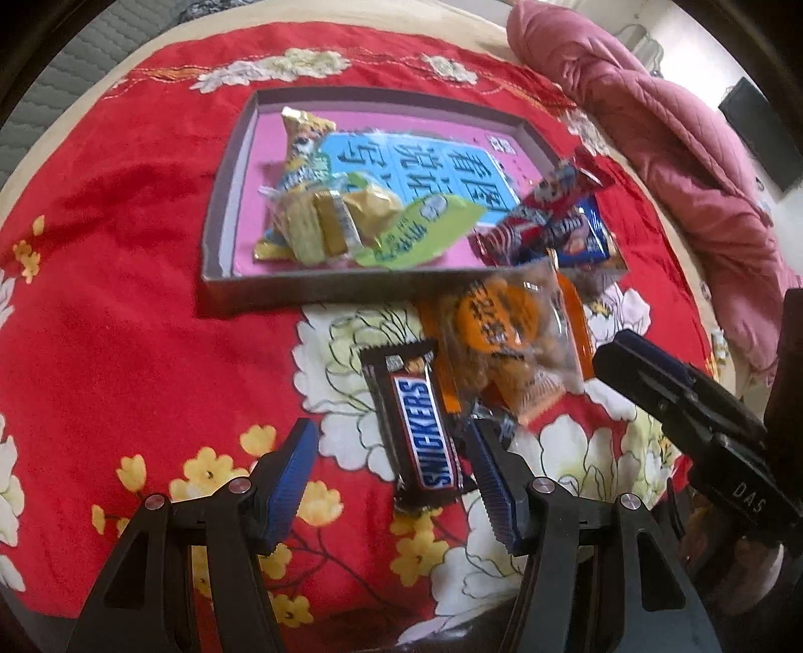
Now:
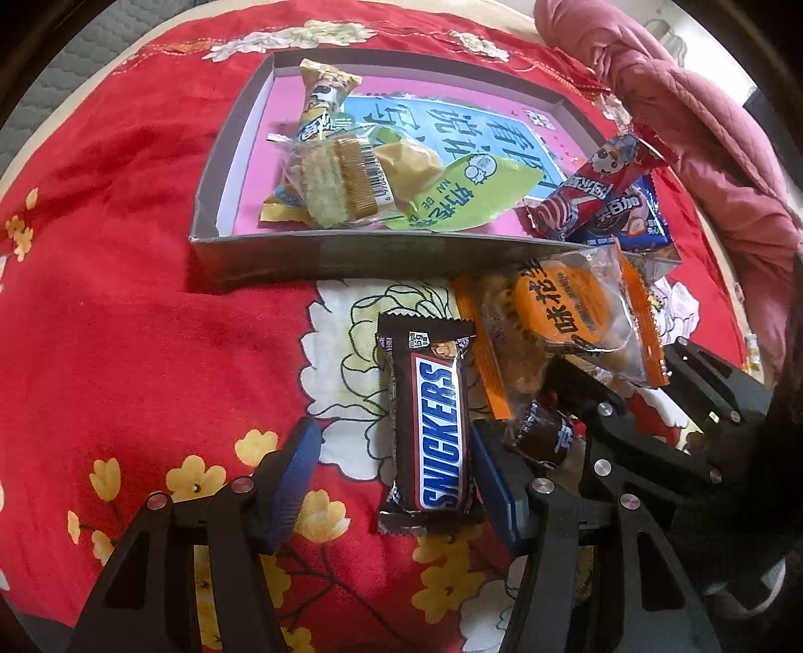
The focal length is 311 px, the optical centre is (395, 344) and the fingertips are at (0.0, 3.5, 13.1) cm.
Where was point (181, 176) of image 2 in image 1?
[183, 215]
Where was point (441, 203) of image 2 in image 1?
[400, 239]
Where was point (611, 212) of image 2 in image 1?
[554, 233]
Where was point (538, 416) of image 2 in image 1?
[483, 413]
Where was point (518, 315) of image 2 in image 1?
[459, 330]
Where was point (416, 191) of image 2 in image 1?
[380, 230]
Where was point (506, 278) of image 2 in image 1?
[457, 296]
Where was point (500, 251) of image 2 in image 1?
[449, 278]
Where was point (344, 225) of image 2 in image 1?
[323, 264]
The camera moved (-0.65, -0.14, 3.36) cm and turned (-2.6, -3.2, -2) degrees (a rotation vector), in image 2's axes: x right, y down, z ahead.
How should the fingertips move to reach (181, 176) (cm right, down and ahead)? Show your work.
Match in image 1: (183, 215)
Lens distortion: too large to triangulate
Estimated depth ≈ 13.0 cm
Right of the camera ≈ -12.5 cm
Down from the camera ≈ -9.8 cm
From the fingertips = (right, down, depth) - fingertips = (-12.5, -9.8, 13.0) - (0.0, 3.5, 13.1) = (-12.5, -13.3, -0.1) cm
Is that point where the fingertips would close? no
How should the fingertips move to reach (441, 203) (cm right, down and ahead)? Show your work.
Match in image 1: (400, 239)
Lens distortion: too large to triangulate
Estimated depth ≈ 13.8 cm
Right of the camera ≈ 2.2 cm
Down from the camera ≈ -6.8 cm
From the fingertips = (right, down, depth) - fingertips = (2.2, -6.8, 13.8) - (0.0, 3.5, 13.1) = (2.2, -10.3, 0.7) cm
Is that point where the fingertips would close? no
